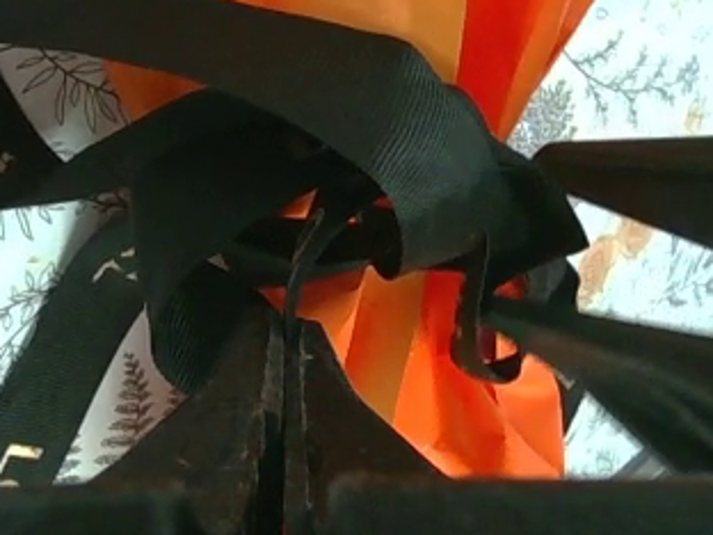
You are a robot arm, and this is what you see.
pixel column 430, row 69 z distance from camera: 13.2 centimeters
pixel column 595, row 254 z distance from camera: 38.5 centimeters
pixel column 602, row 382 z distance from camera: 18.8 centimeters
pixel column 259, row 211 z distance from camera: 13.9 centimeters
